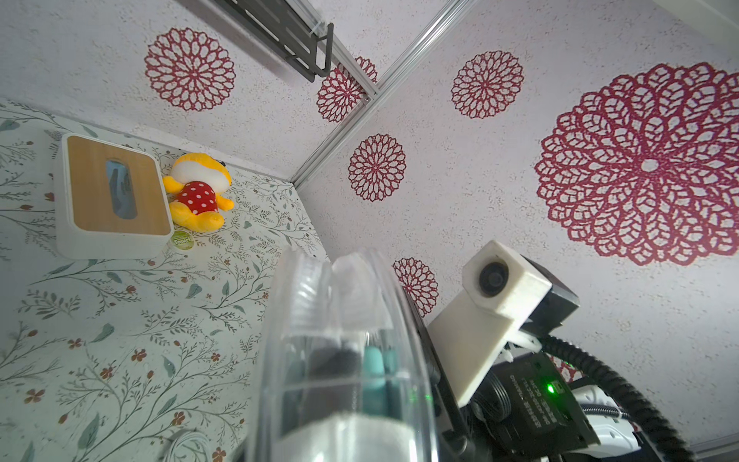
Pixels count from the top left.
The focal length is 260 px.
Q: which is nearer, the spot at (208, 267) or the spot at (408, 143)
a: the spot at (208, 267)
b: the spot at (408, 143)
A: a
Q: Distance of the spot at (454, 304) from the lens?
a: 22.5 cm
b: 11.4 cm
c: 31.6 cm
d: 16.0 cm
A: d
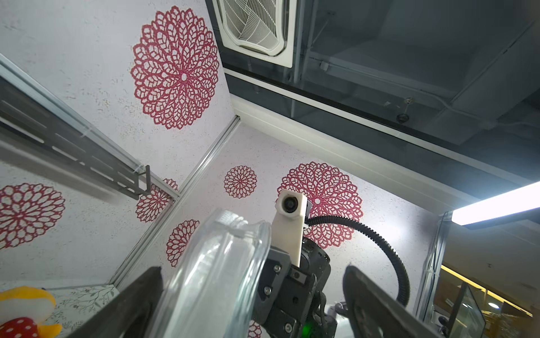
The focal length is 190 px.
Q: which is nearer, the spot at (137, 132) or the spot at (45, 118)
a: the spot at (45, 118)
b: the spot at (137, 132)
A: a
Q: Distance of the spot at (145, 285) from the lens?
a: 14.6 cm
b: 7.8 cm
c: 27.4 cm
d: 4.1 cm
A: b
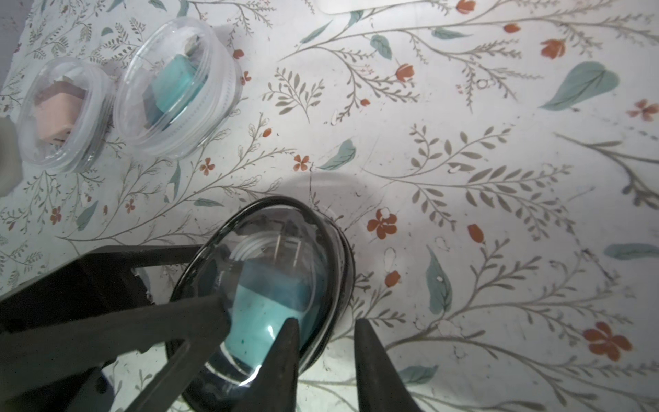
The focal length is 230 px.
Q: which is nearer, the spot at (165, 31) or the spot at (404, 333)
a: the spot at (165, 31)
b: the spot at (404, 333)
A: b
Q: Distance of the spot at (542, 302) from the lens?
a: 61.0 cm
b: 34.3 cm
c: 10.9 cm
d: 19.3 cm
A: c
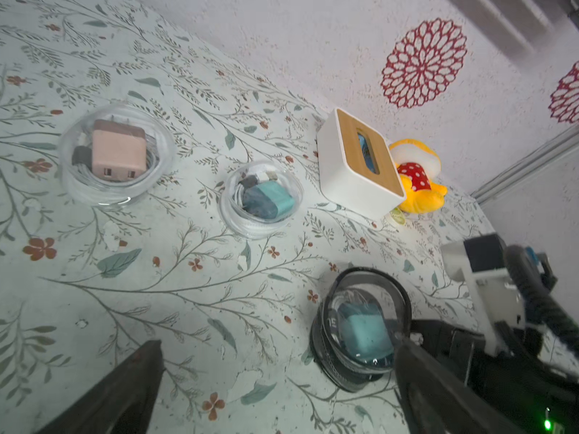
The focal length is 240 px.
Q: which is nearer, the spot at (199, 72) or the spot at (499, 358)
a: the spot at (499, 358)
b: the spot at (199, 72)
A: a
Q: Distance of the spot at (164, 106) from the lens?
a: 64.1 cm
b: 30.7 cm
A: b
